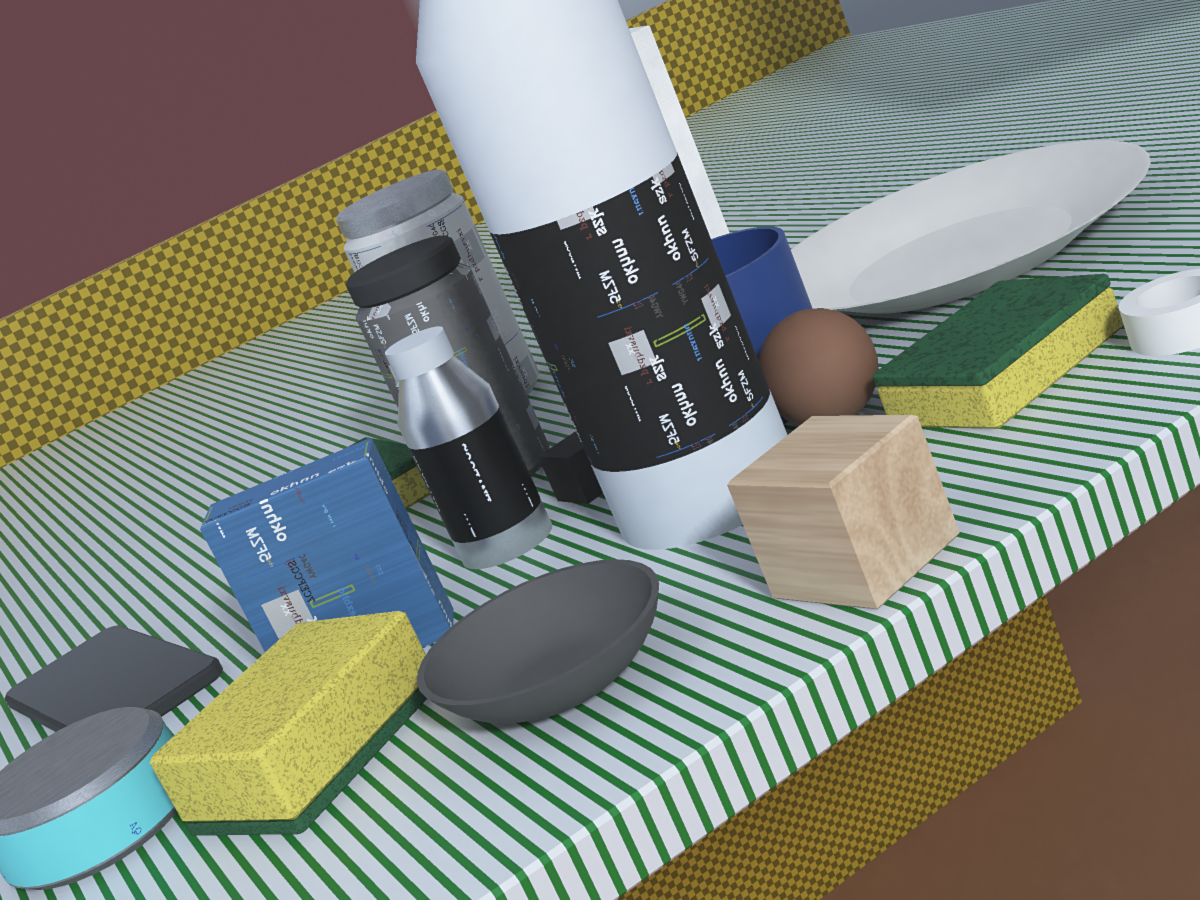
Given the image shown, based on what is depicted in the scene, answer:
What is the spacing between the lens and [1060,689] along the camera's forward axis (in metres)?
2.136

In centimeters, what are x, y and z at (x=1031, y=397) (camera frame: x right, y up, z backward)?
(18.7, 2.3, -71.6)

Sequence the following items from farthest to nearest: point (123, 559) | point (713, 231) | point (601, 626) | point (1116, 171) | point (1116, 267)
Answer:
point (123, 559) → point (713, 231) → point (1116, 171) → point (1116, 267) → point (601, 626)

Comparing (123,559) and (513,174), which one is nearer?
(513,174)

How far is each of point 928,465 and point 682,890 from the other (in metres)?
1.380

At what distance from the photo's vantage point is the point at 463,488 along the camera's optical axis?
77.9cm

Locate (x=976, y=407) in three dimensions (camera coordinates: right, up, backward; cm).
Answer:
(16.1, 1.8, -70.7)

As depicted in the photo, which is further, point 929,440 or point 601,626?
point 929,440

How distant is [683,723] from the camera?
582 mm

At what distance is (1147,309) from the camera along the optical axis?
2.333 ft

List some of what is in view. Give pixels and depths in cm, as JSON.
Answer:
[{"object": "box", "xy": [326, 549], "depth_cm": 71.7}, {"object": "sponge", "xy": [1000, 351], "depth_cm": 71.1}]

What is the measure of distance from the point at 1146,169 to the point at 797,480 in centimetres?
38.9

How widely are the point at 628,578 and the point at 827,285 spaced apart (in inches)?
14.30

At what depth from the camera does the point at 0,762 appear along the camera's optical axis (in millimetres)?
815

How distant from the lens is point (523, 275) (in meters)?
0.699

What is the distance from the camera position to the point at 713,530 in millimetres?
720

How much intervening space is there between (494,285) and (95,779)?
0.456 metres

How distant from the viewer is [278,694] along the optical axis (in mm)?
651
